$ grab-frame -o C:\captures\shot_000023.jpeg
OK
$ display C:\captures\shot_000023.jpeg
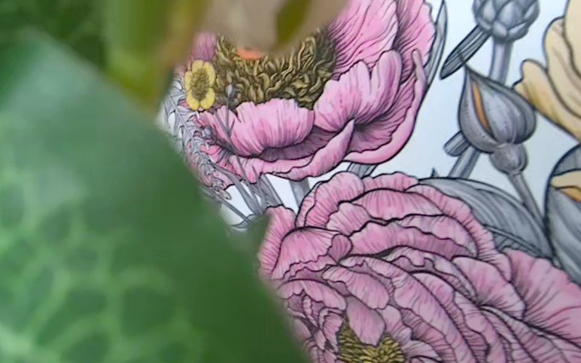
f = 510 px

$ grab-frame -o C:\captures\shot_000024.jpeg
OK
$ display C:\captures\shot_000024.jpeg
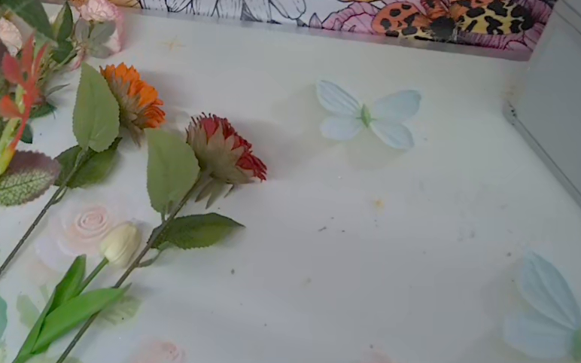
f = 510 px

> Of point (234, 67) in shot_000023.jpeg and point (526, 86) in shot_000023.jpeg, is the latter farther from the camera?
No.
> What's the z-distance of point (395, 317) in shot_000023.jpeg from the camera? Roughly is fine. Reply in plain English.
The range from the camera to point (395, 317) in shot_000023.jpeg is 55 cm.
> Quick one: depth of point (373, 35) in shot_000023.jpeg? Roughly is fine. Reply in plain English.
The estimated depth of point (373, 35) in shot_000023.jpeg from the camera is 49 cm.
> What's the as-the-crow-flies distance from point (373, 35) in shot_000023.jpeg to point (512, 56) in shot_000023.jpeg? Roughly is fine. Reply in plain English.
Going straight from point (373, 35) in shot_000023.jpeg to point (512, 56) in shot_000023.jpeg covers 10 cm.
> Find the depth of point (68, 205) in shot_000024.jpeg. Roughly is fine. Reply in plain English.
Point (68, 205) in shot_000024.jpeg sits 48 cm from the camera.
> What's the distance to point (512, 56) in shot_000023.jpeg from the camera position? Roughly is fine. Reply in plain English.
Point (512, 56) in shot_000023.jpeg lies at roughly 43 cm from the camera.
